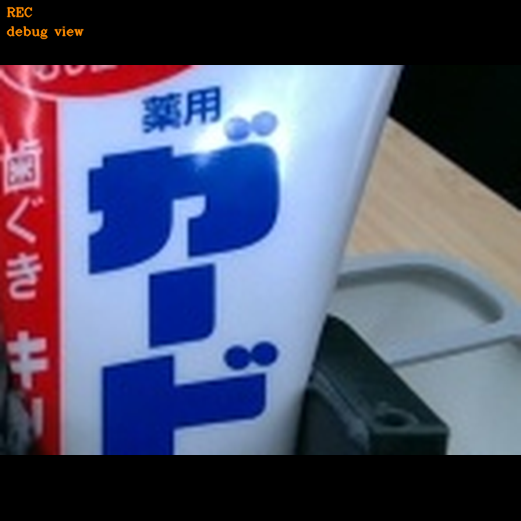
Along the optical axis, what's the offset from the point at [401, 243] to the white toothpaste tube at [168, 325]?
Roughly -40 centimeters

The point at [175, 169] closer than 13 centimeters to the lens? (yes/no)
Yes

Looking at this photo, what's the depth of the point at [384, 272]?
Roughly 25 centimeters

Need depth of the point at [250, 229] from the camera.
Roughly 8 centimeters

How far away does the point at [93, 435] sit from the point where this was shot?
Roughly 8 centimeters

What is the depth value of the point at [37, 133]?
Roughly 7 centimeters

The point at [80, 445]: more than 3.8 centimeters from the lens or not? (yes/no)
Yes

